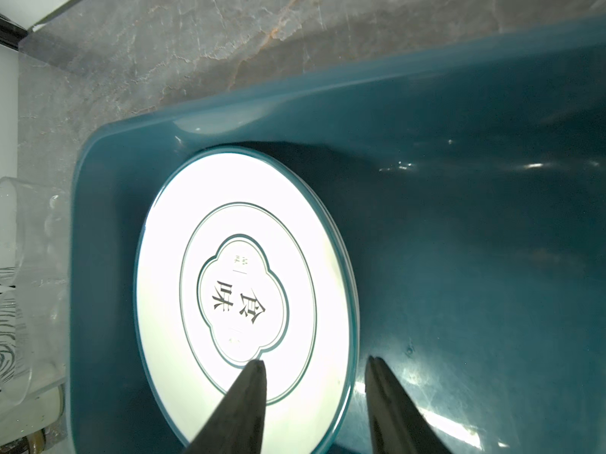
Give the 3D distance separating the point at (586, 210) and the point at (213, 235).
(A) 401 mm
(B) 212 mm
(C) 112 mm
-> B
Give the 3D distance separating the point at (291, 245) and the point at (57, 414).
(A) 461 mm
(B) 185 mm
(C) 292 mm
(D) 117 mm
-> A
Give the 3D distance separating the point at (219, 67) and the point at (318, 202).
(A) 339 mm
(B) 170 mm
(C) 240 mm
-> B
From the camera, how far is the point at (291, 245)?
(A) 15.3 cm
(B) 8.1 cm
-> A
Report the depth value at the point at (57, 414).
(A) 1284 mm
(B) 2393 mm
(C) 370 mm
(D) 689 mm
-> C
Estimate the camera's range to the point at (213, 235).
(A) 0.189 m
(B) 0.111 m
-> A
